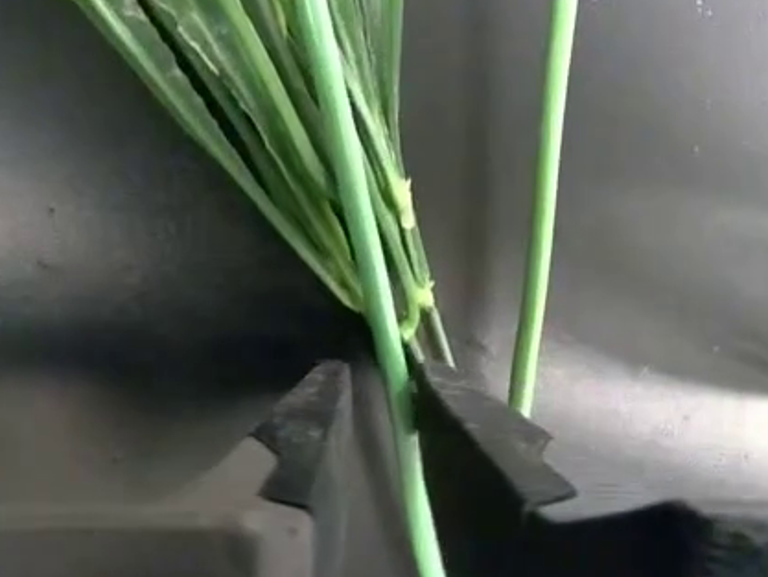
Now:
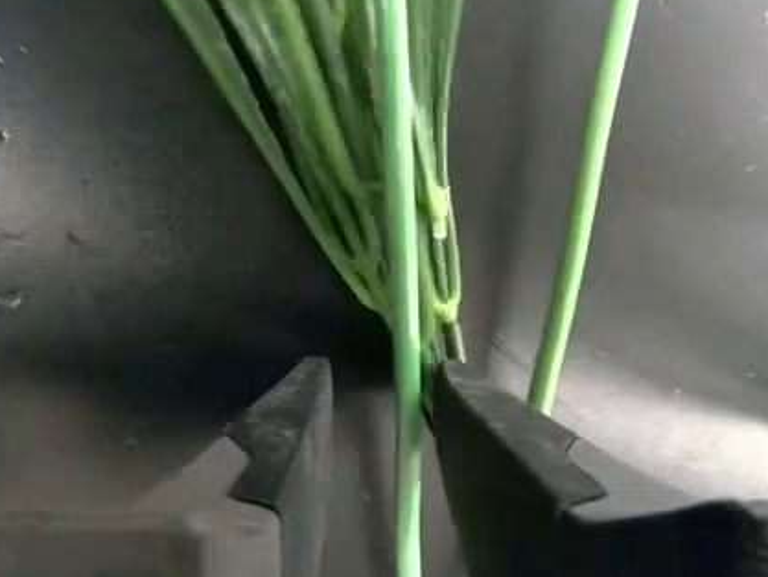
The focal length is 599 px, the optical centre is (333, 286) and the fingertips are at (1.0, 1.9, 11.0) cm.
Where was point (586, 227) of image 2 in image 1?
[549, 228]
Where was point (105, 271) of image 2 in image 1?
[78, 294]
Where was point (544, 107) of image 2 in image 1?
[494, 111]
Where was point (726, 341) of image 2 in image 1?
[692, 319]
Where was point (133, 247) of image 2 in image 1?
[102, 270]
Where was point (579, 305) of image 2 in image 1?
[549, 300]
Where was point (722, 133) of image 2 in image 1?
[670, 118]
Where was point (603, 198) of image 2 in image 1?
[561, 195]
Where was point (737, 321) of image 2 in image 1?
[702, 299]
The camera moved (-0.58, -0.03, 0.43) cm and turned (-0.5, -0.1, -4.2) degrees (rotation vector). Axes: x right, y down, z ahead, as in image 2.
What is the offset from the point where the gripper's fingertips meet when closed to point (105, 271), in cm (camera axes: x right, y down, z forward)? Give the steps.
Match in image 1: (78, 294)
Lens distortion: small
With the camera's turn undone = (78, 294) rotated by (0.5, 0.1, 4.2) degrees = (80, 270)
Shift in x = 80 - 105 = -25 px
Pixels from centre = 80 - 333 = -253 px
Depth = (focal length * move right - pixels from centre * move ahead) / shift = (599 * (-0.58) - (-253) * 0.43) / (-25) = (-347.42 - (-108.79)) / (-25) = -238.63 / (-25) = 9.5 cm
Right of the camera = (x - centre x) * depth / focal length = (105 - 333) * 9.5 / 599 = -3.6 cm
Down from the camera = (y - centre y) * depth / focal length = (271 - 286) * 9.5 / 599 = -0.2 cm
From the fingertips = (right, down, depth) - fingertips = (-3.6, -0.2, 9.5) - (1.0, 1.9, 11.0) = (-4.6, -2.1, -1.5) cm
Between the fingers? no
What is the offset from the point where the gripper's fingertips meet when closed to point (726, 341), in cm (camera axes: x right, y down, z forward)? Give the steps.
Match in image 1: (692, 319)
Lens distortion: small
With the camera's turn undone = (692, 319) rotated by (0.5, 0.1, 4.2) degrees = (690, 340)
Shift in x = 690 - 726 = -36 px
Pixels from centre = 690 - 333 = 357 px
Depth = (focal length * move right - pixels from centre * move ahead) / shift = (599 * (-0.58) - 357 * 0.43) / (-36) = (-347.42 - 153.51) / (-36) = -500.93 / (-36) = 13.9 cm
Right of the camera = (x - centre x) * depth / focal length = (726 - 333) * 13.9 / 599 = 9.1 cm
Down from the camera = (y - centre y) * depth / focal length = (341 - 286) * 13.9 / 599 = 1.3 cm
From the fingertips = (right, down, depth) - fingertips = (9.1, 1.3, 13.9) - (1.0, 1.9, 11.0) = (8.1, -0.6, 2.9) cm
Between the fingers? no
